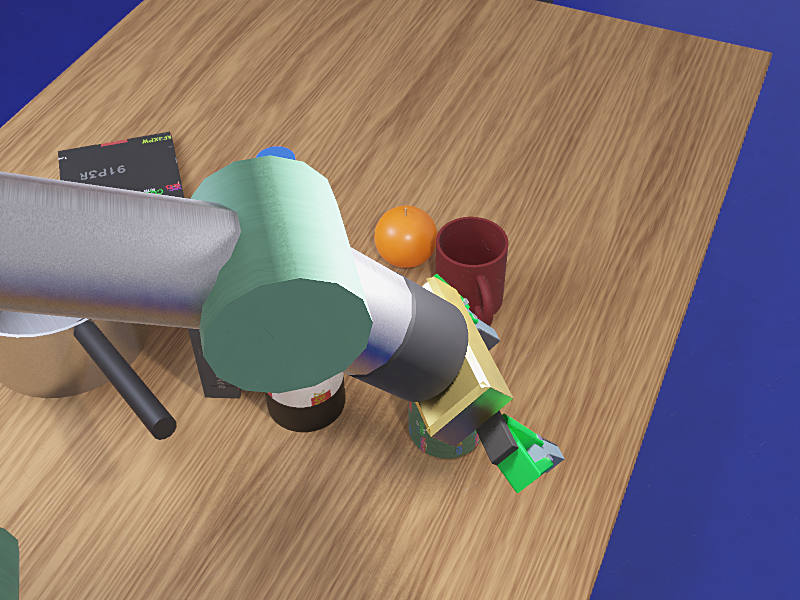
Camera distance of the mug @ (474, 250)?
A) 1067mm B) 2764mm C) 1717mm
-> A
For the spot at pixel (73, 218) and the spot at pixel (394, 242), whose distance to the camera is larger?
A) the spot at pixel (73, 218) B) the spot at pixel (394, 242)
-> B
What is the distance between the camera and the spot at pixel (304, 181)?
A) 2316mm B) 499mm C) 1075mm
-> B
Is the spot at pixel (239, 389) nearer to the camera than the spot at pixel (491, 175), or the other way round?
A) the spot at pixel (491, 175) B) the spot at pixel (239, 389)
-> B
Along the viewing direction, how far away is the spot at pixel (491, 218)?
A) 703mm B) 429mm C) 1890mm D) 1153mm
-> D
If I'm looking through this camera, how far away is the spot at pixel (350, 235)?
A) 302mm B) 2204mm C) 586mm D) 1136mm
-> D
